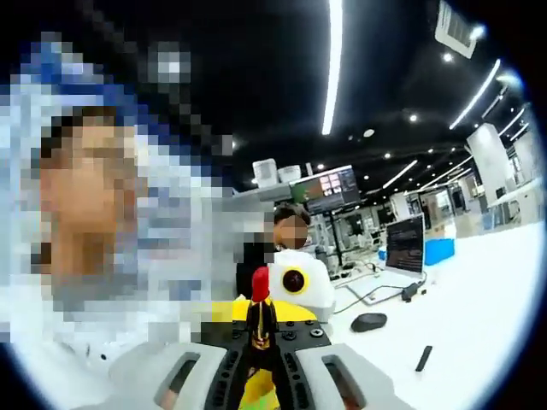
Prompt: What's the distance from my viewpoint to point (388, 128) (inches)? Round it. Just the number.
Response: 114

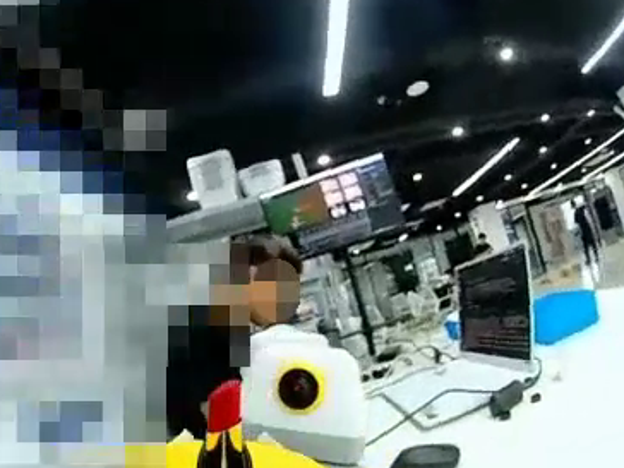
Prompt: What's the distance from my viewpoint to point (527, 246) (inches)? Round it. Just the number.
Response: 24

